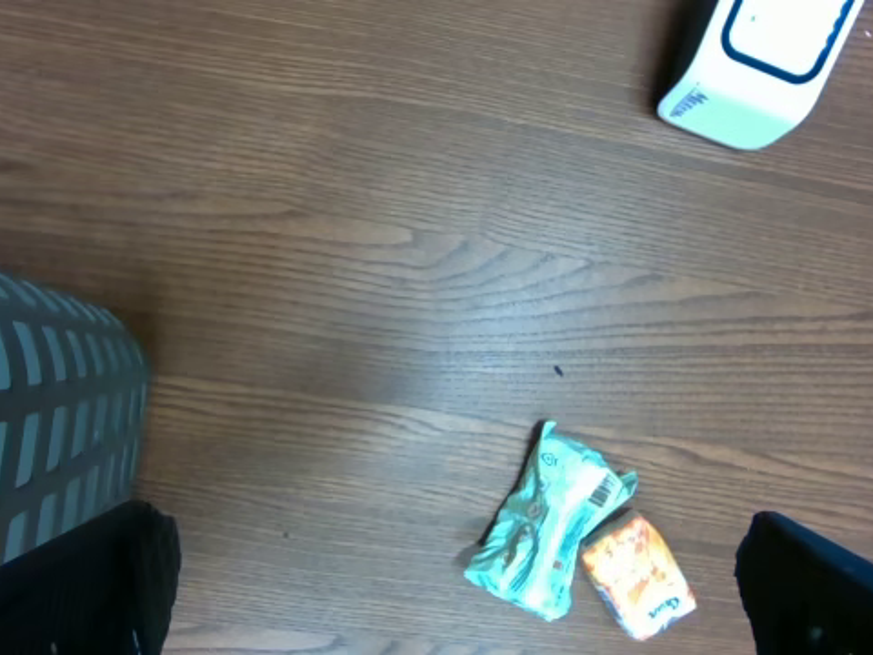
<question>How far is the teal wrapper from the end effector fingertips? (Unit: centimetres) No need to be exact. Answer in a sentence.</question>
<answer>Right now, the teal wrapper is 32 cm from the gripper tips.</answer>
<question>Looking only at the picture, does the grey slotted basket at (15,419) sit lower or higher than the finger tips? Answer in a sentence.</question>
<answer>In the picture, the grey slotted basket at (15,419) appears higher than the finger tips.</answer>
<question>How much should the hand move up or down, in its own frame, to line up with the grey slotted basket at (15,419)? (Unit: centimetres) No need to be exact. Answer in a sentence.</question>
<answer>In the gripper frame, the vertical correction needed to align with the grey slotted basket at (15,419) is 4 cm down.</answer>
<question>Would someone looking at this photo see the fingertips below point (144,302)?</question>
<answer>Yes.</answer>
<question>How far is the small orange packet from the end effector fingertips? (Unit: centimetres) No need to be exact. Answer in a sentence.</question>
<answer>Right now, the small orange packet is 36 cm from the gripper tips.</answer>
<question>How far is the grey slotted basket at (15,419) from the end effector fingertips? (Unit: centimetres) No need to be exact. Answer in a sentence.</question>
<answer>Right now, the grey slotted basket is 18 cm from the gripper tips.</answer>
